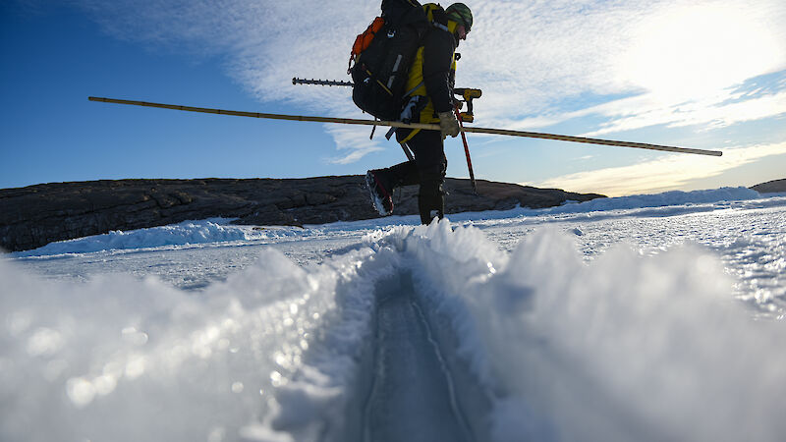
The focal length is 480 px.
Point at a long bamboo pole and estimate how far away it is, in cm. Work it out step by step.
Position in the image: (417, 126)
Endpoints: (92, 96), (716, 150)
Apparent size = √((716 − 92)² + (150 − 96)²) = 626 px
True size ≈ 488.9 cm
Distance from the camera = focal length × true size ÷ apparent size = 480 × 488.9 ÷ 626 = 374.9 cm
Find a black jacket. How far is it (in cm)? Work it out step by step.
Position in the image: (439, 68)
Endpoints: (437, 27), (440, 111)
Apparent size = √((440 − 437)² + (111 − 27)²) = 84 px
True size ≈ 65.7 cm
Distance from the camera = focal length × true size ÷ apparent size = 480 × 65.7 ÷ 84 = 375.4 cm
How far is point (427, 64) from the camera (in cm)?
378.9
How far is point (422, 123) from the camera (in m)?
3.992
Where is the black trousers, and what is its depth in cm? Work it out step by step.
Position in the image: (424, 172)
Endpoints: (421, 131), (428, 222)
Apparent size = √((428 − 421)² + (222 − 131)²) = 91 px
True size ≈ 76.3 cm
Distance from the camera = focal length × true size ÷ apparent size = 480 × 76.3 ÷ 91 = 402.5 cm
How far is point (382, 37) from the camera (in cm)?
382.2
